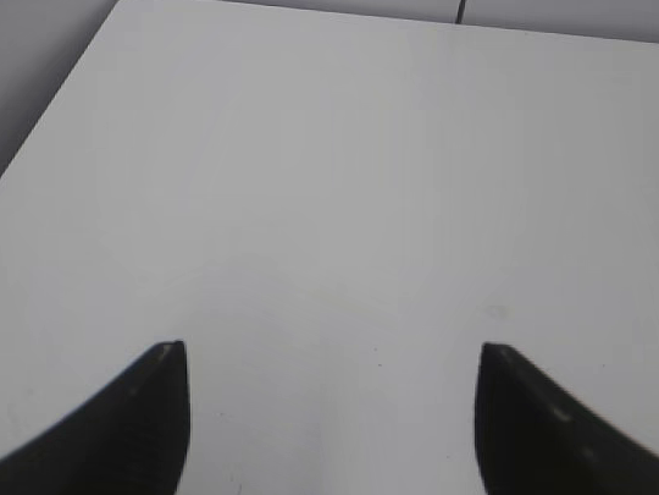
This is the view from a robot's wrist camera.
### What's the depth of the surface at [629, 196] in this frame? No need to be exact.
487mm

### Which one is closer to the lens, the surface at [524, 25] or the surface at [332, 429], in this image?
The surface at [332, 429]

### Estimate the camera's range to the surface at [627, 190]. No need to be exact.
491mm

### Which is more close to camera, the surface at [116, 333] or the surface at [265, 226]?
The surface at [116, 333]

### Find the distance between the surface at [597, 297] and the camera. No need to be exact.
419mm

